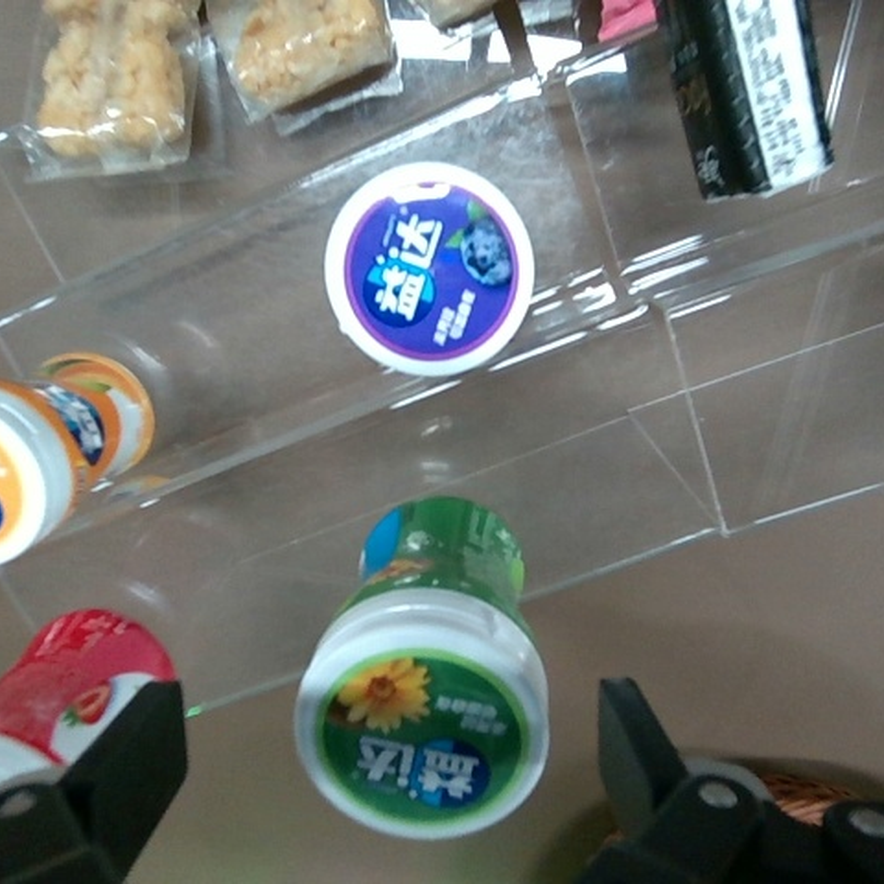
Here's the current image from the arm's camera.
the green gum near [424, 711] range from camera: 0.149 m.
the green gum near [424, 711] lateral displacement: Right by 0.006 m.
